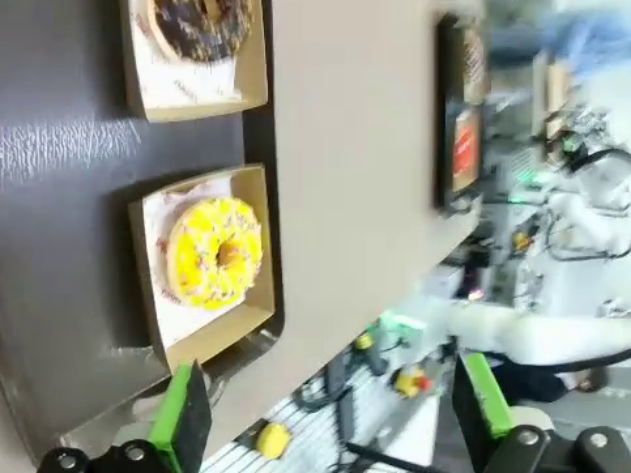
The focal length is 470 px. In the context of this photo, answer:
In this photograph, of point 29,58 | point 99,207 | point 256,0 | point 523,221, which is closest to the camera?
point 29,58

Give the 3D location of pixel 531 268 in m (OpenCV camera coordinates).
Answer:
(1.277, 0.199, 2.612)

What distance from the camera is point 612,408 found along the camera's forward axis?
3712mm

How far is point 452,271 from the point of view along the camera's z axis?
2582mm

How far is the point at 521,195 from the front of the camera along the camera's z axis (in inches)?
99.92

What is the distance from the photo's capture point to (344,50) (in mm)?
544

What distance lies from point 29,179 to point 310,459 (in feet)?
2.688

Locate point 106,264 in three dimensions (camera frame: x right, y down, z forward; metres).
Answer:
(-0.152, 0.021, 0.321)

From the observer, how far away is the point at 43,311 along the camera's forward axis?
282mm

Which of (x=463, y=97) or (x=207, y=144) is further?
(x=463, y=97)

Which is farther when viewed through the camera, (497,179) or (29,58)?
(497,179)

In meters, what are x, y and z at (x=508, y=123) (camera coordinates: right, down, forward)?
(1.227, -0.716, 2.781)

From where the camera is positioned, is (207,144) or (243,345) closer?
(207,144)

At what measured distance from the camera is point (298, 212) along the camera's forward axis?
0.516m

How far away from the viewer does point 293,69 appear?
47.0 centimetres

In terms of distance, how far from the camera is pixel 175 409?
117 millimetres

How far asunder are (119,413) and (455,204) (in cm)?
75.3

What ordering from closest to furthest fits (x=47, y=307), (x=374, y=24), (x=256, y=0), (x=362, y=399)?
(x=47, y=307) < (x=256, y=0) < (x=374, y=24) < (x=362, y=399)

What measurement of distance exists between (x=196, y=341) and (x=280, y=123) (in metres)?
0.228

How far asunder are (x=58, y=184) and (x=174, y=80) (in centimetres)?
12.1

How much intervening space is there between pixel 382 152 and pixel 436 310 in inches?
22.39

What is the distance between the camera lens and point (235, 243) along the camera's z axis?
38.3 centimetres

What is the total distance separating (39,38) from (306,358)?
1.490 feet
